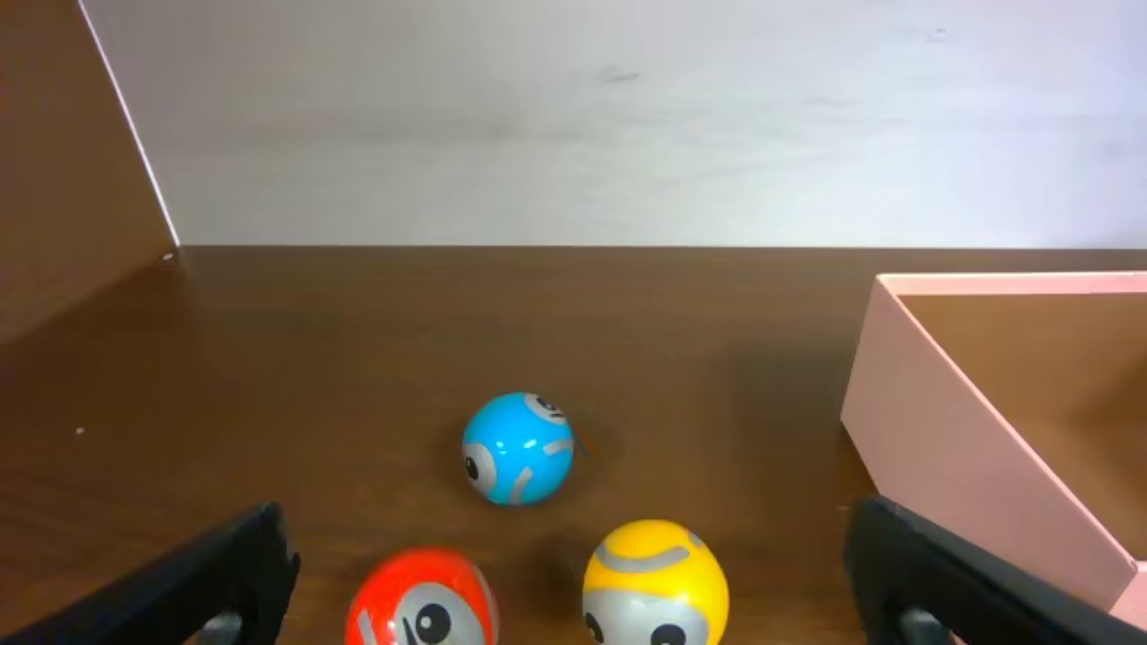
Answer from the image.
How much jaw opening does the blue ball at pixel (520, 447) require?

Approximately 58mm.

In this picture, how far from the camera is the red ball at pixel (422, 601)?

Approximately 208mm.

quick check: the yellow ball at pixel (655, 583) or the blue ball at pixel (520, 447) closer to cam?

The yellow ball.

